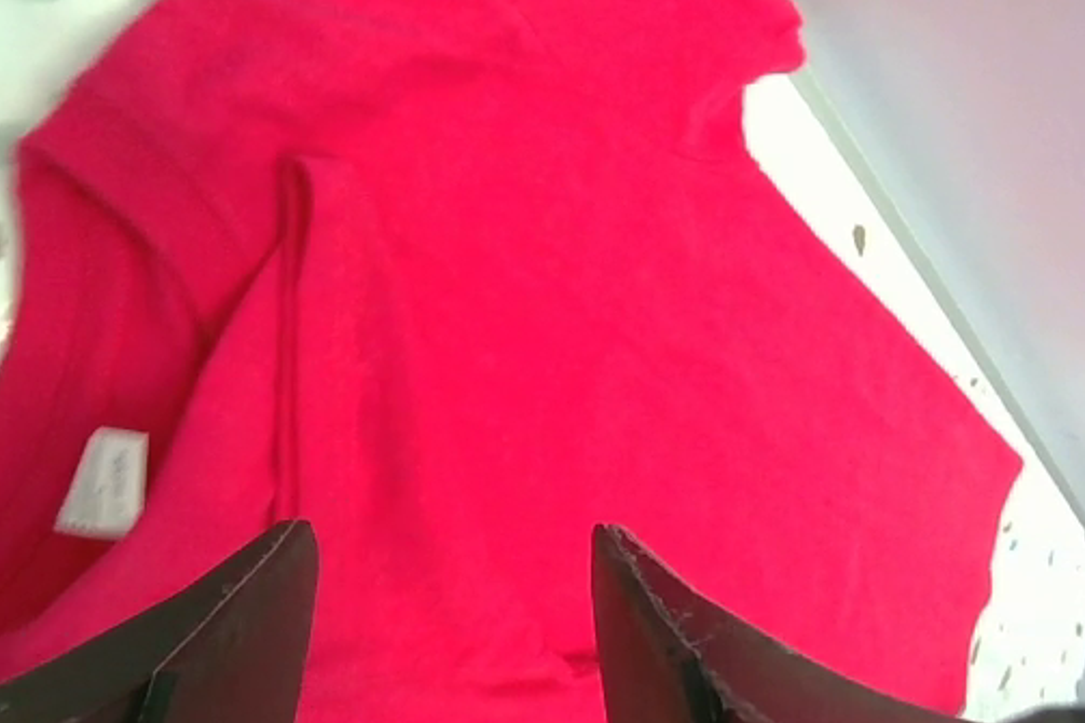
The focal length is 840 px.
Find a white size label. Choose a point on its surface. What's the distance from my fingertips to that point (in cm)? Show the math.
Where the fingertips would meet: pixel (450, 541), depth ≈ 14.8 cm
White size label: pixel (102, 508), depth ≈ 20.1 cm
Ahead = object depth - fingertip depth = 20.1 - 14.8 = 5.3 cm
Right of the fingertips ≈ -8.7 cm
Down from the fingertips ≈ 0.1 cm
Straight-line distance = √(ahead² + right² + down²) = √(5.3² + (-8.7)² + 0.1²) = 10.2 cm
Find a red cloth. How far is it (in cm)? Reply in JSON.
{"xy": [408, 232], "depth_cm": 28.2}
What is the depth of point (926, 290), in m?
0.521
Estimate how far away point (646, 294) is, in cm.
35.9
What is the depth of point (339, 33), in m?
0.259
